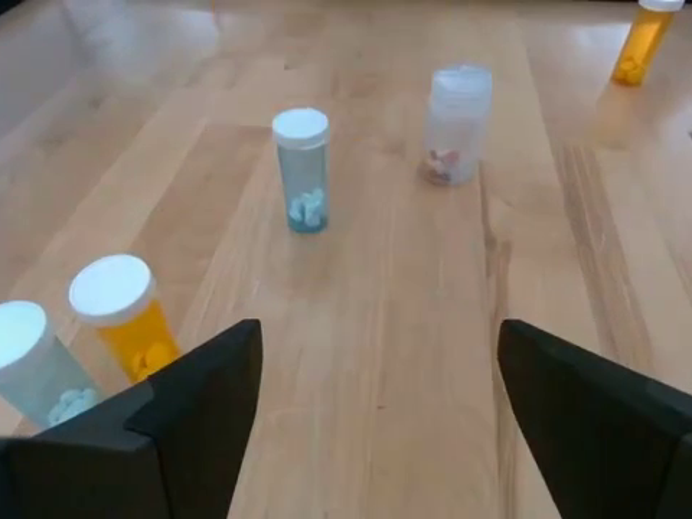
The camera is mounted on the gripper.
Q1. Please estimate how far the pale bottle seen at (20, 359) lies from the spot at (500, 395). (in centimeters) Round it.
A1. Approximately 17 centimeters.

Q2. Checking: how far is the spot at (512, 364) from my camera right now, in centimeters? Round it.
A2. Depth: 10 centimeters.

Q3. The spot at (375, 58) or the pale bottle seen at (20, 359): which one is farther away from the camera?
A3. The spot at (375, 58) is deeper.

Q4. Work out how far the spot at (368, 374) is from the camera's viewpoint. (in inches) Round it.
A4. Roughly 8 inches from the viewpoint.

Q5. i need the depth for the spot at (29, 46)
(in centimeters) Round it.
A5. Looks like 43 centimeters.

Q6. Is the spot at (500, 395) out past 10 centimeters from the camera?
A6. Yes.

